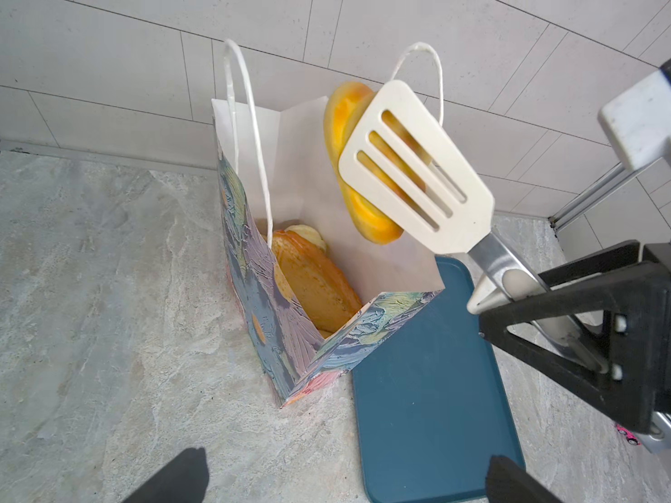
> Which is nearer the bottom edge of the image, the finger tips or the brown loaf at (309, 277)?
the finger tips
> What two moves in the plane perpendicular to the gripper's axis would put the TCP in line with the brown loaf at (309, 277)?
left: 3.9 cm, down: 5.4 cm
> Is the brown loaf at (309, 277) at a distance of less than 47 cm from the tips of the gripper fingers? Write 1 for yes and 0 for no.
1
